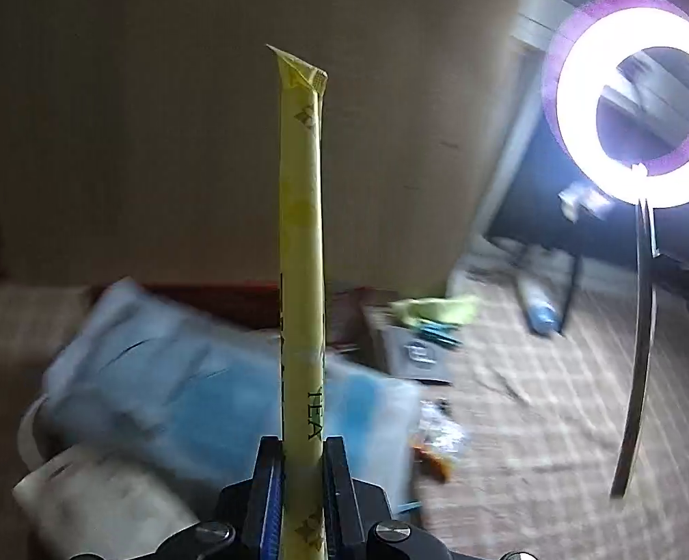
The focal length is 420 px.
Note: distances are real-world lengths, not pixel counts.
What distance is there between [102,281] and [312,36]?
341 mm

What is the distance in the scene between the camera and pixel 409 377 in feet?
1.375

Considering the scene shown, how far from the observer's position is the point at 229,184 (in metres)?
0.398

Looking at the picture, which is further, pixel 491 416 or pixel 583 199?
pixel 583 199

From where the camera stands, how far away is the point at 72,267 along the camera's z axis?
1.324 feet

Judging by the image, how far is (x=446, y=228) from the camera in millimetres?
464

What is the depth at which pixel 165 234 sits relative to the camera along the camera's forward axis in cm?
41.2

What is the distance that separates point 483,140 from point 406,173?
9.4 cm

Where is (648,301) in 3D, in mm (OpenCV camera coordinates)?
(266, 8, 297)

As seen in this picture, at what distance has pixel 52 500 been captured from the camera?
16.1cm

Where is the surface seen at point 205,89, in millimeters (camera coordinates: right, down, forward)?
(-123, -180, 347)

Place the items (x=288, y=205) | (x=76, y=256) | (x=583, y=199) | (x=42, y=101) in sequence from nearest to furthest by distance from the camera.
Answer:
(x=288, y=205)
(x=42, y=101)
(x=76, y=256)
(x=583, y=199)

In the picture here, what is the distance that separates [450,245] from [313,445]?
40.3cm

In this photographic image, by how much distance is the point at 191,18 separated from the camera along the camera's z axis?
30.8cm

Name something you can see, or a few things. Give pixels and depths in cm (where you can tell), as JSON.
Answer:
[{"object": "blue-and-white plastic bag", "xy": [201, 381], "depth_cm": 23.1}, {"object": "white bag", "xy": [104, 491], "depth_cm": 17.5}, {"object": "bright ring light", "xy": [649, 115]}, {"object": "long yellow tea stick packet", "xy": [301, 258], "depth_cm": 11.0}]

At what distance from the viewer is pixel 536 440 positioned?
1.288ft

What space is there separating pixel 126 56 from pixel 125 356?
0.912 ft

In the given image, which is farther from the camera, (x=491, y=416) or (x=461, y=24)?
(x=491, y=416)
